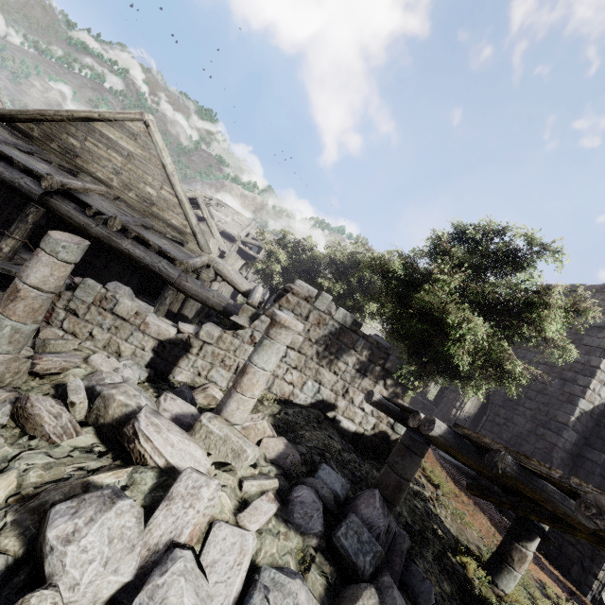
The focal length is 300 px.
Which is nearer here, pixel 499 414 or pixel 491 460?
pixel 491 460

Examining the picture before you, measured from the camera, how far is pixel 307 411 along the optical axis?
762 cm

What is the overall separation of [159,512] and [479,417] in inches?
671

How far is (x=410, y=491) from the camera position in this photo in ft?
27.1

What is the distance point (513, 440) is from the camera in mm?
12547

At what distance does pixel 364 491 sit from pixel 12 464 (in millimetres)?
5057

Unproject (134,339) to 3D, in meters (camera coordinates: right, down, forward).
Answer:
(-3.90, 0.87, 7.03)

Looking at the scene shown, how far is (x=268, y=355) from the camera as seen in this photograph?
16.6 ft

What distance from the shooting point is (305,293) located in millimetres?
8094

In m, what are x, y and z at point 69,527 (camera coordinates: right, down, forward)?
(-1.97, 1.90, 2.55)

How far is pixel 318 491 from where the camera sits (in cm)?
485

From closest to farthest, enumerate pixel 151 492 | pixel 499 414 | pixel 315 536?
pixel 151 492 < pixel 315 536 < pixel 499 414

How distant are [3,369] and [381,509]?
19.9 ft

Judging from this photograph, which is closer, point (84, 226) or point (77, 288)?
point (77, 288)

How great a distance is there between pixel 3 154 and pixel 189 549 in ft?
36.7

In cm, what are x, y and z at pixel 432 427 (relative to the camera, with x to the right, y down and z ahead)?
(191, 184, 443)

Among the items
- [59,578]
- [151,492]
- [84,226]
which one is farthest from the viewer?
[84,226]

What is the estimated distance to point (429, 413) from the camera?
18.7 meters

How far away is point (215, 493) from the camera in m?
3.45

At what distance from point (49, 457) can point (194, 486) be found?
1.99 meters

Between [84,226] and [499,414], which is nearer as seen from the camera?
[84,226]

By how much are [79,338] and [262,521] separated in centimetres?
574

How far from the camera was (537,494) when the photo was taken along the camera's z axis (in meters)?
3.74
